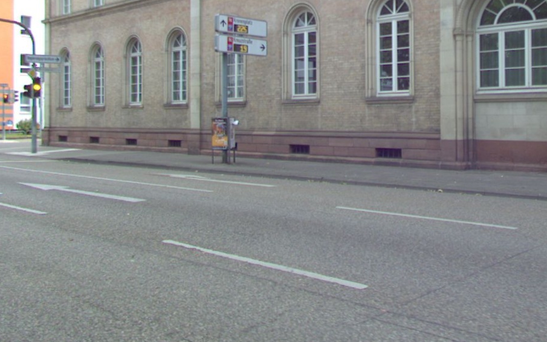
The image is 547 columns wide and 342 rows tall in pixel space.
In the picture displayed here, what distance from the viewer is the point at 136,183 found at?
13.8 m

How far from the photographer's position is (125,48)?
25253 millimetres

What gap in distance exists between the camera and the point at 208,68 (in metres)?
20.8

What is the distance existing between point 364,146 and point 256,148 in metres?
4.30

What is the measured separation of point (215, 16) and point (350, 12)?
19.7 feet

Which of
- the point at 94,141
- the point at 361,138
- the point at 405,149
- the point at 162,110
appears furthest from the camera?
the point at 94,141

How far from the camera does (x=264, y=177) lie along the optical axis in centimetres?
1490

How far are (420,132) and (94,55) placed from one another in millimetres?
17768

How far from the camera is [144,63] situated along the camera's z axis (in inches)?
952

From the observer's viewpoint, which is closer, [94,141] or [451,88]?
[451,88]

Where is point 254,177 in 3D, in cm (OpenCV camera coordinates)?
(-43, 15, 1516)

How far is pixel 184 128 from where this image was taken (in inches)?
886

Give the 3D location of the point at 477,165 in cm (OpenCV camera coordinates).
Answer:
(485, -10, 1392)

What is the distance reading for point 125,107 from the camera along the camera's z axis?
25495mm

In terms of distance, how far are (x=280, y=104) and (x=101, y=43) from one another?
11.8 m

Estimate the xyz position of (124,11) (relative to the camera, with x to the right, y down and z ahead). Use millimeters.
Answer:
(-6070, -6383, 25068)

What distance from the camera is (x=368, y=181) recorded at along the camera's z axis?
12.9 m

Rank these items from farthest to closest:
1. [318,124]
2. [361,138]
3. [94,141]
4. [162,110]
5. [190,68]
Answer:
[94,141] > [162,110] > [190,68] > [318,124] > [361,138]

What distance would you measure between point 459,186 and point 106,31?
19208 millimetres

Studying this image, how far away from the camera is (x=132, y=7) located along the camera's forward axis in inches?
970

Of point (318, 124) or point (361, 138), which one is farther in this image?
point (318, 124)

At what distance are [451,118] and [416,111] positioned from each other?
42.0 inches

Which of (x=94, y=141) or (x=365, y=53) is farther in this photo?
(x=94, y=141)
